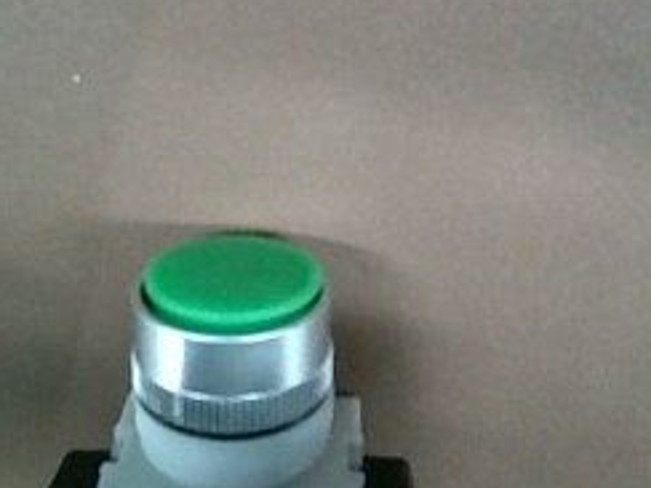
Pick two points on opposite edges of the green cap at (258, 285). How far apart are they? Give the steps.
Physical size ≈ 2.4 cm
Edge pixels: (142, 285), (324, 285)
Size in the image = 324 - 142 = 182 px
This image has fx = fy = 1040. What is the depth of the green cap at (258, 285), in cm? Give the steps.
Distance from the camera = focal length · physical size / size in the image = 1040 · 2.4 / 182 = 13.7 cm
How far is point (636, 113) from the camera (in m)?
0.141
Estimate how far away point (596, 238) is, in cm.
14.8
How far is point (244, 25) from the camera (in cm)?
14.0
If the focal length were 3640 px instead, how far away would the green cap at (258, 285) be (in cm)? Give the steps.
Distance from the camera = focal length · physical size / size in the image = 3640 · 2.4 / 182 = 48.0 cm
